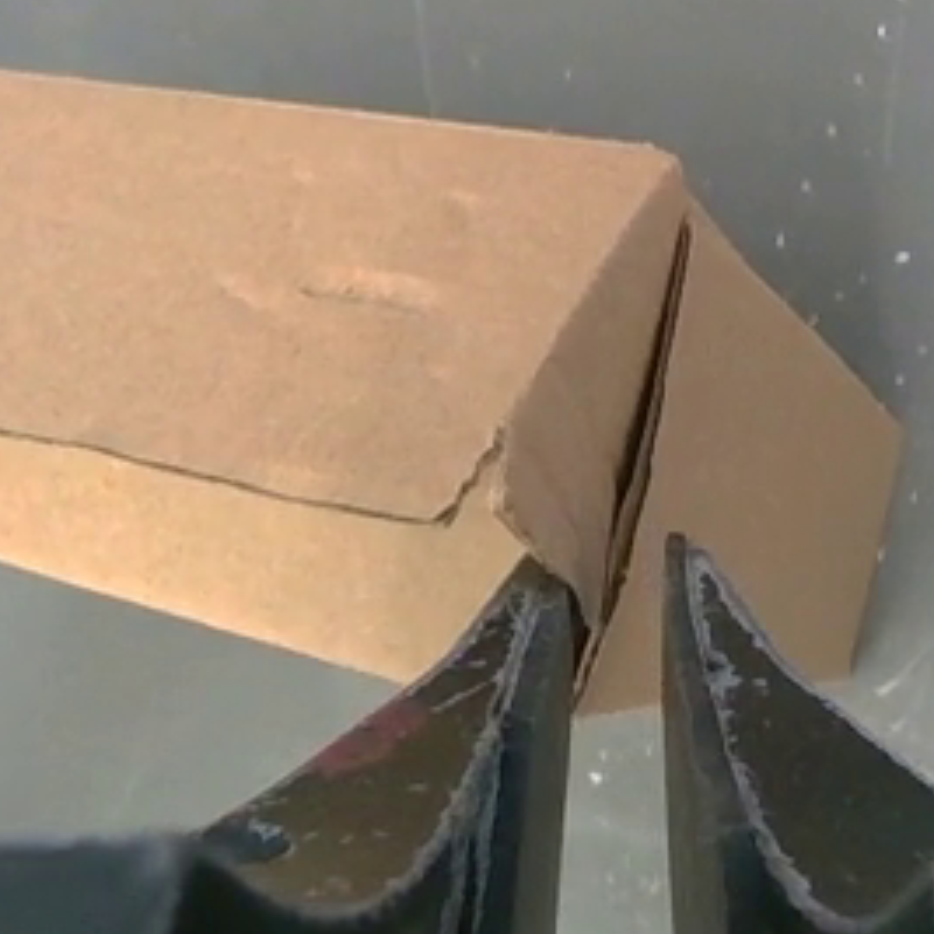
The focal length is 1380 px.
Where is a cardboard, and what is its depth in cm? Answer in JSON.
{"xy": [229, 362], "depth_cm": 15.3}
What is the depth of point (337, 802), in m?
0.08
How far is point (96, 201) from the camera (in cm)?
17.4
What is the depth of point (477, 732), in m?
0.09
